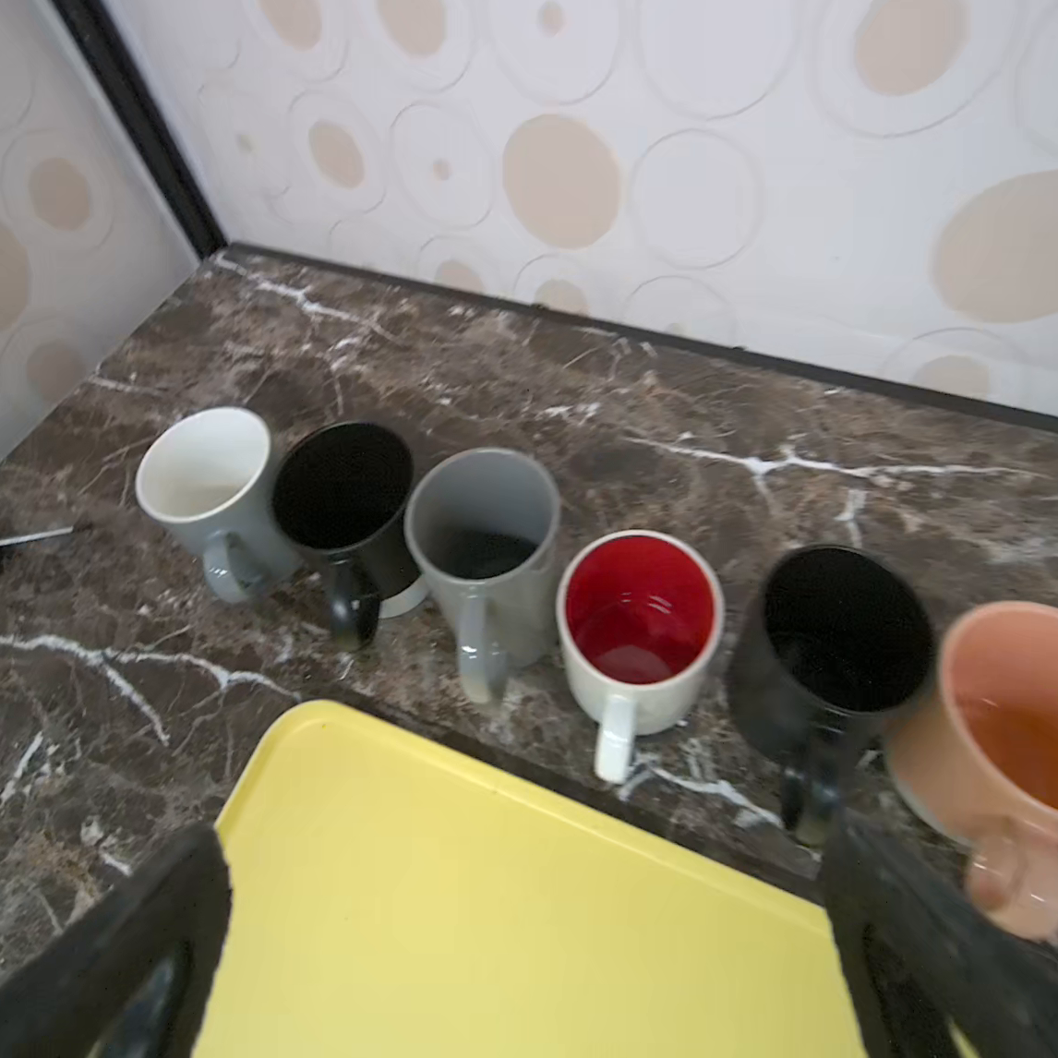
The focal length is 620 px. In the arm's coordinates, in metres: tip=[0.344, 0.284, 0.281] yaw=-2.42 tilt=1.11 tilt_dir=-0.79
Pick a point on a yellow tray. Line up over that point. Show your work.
Yellow tray: at (464, 917)
Where the gripper would land: (583, 949)
Offset right in the image ~ -0.061 m
Offset up in the image ~ 0.014 m
Image right, in the arm's axes = (cos(yaw), sin(yaw)) = (cos(-2.42), sin(-2.42)) = (-0.751, -0.661)
Image up, in the arm's axes = (-sin(yaw), cos(yaw)) = (0.661, -0.751)
Move = offset right * image right + offset up * image up = -0.061 * (-0.751, -0.661) + 0.014 * (0.661, -0.751) = (0.055, 0.030) m
New position = tip + move = (0.344, 0.284) + (0.055, 0.030) = (0.399, 0.314) m
Length of the move = sqrt(0.055**2 + 0.030**2) = 0.063 m
Already lined up (within 0.02 m)? 0.063 >= 0.02, so no
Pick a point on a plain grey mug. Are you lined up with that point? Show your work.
Plain grey mug: at (483, 510)
Where the gripper would land: (583, 949)
Offset right in the image ~ -0.045 m
Offset up in the image ~ 0.198 m
Image right, in the arm's axes = (cos(yaw), sin(yaw)) = (cos(-2.42), sin(-2.42)) = (-0.751, -0.661)
Image up, in the arm's axes = (-sin(yaw), cos(yaw)) = (0.661, -0.751)
Move = offset right * image right + offset up * image up = -0.045 * (-0.751, -0.661) + 0.198 * (0.661, -0.751) = (0.165, -0.119) m
New position = tip + move = (0.344, 0.284) + (0.165, -0.119) = (0.509, 0.165) m
Length of the move = sqrt(0.165**2 + (-0.119)**2) = 0.203 m
Lined up (within 0.02 m)? 0.203 >= 0.02, so no
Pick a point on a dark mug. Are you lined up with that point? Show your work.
Dark mug: at (834, 655)
Where the gripper would land: (583, 949)
Offset right in the image ~ 0.155 m
Offset up in the image ~ 0.132 m
Image right, in the arm's axes = (cos(yaw), sin(yaw)) = (cos(-2.42), sin(-2.42)) = (-0.751, -0.661)
Image up, in the arm's axes = (-sin(yaw), cos(yaw)) = (0.661, -0.751)
Move = offset right * image right + offset up * image up = 0.155 * (-0.751, -0.661) + 0.132 * (0.661, -0.751) = (-0.029, -0.202) m
New position = tip + move = (0.344, 0.284) + (-0.029, -0.202) = (0.315, 0.082) m
Length of the move = sqrt((-0.029)**2 + (-0.202)**2) = 0.204 m
Lined up (within 0.02 m)? 0.204 >= 0.02, so no
